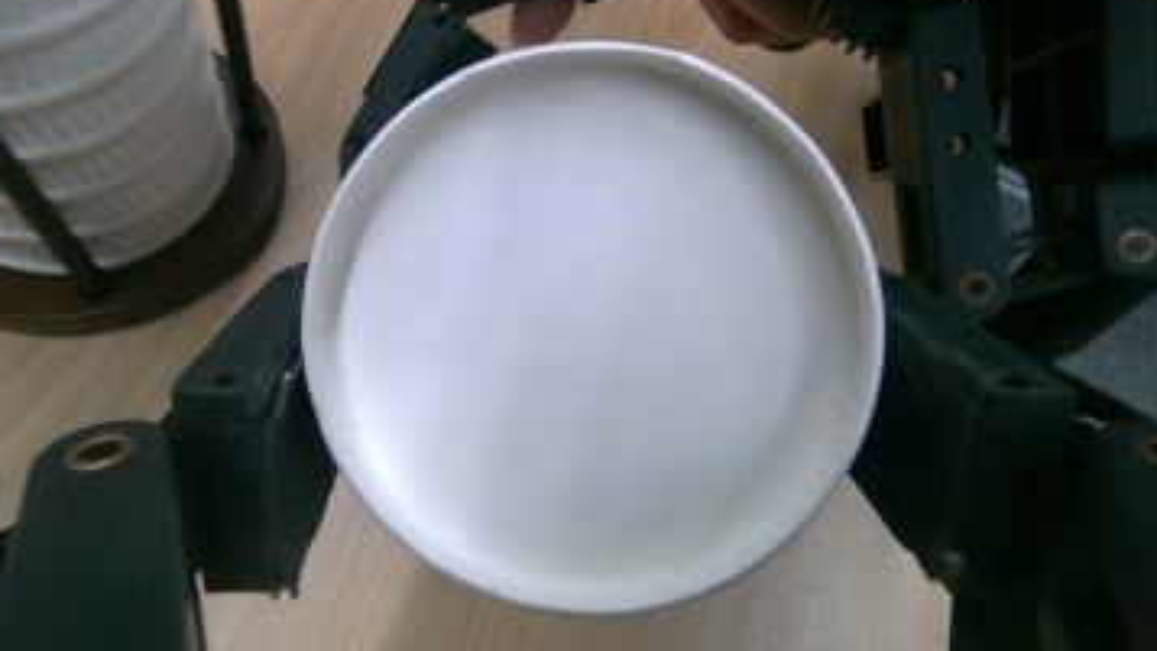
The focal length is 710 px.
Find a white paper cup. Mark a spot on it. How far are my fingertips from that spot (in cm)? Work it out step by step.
Where the fingertips would meet: at (566, 309), depth ≈ 11.4 cm
White paper cup: at (594, 319), depth ≈ 7.1 cm
Forward = object depth - fingertip depth = 7.1 - 11.4 = -4.3 cm
Right of the fingertips ≈ -0.1 cm
Down from the fingertips ≈ -0.2 cm
Straight-line distance = √(forward² + right² + down²) = √((-4.3)² + (-0.1)² + (-0.2)²) = 4.3 cm
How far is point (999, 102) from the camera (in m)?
0.12
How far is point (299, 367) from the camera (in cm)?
7.7
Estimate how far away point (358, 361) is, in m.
0.07
